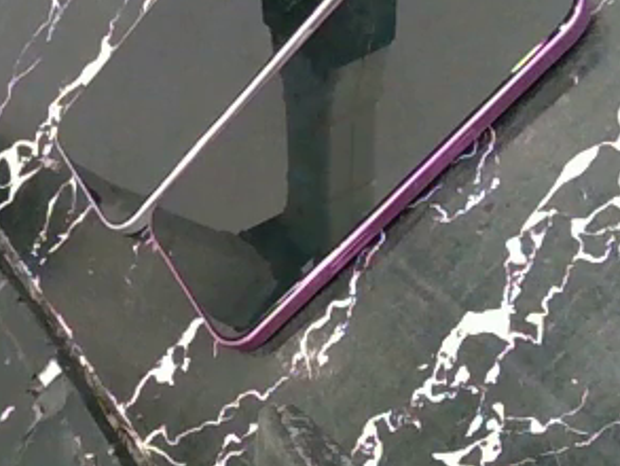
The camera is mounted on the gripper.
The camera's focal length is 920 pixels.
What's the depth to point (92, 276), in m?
~0.342 meters
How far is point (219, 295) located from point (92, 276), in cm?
~6.7 centimeters
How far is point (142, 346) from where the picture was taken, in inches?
~12.5 inches
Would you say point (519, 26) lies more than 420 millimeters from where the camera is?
No
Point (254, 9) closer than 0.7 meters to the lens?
Yes
